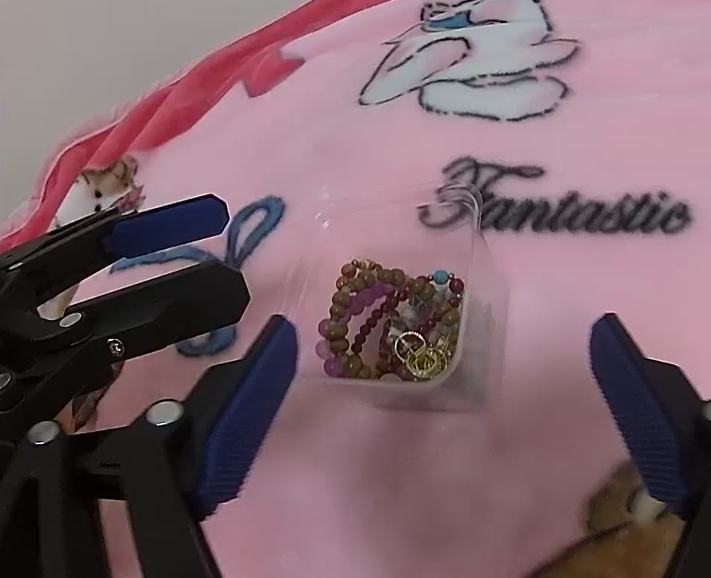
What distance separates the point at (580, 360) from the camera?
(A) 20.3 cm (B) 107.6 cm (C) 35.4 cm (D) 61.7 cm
(A) 20.3 cm
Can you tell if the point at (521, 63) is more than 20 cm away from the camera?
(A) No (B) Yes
(B) Yes
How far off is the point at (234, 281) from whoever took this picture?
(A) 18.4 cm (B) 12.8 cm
(B) 12.8 cm
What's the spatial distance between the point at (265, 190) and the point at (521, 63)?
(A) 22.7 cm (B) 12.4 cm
(A) 22.7 cm
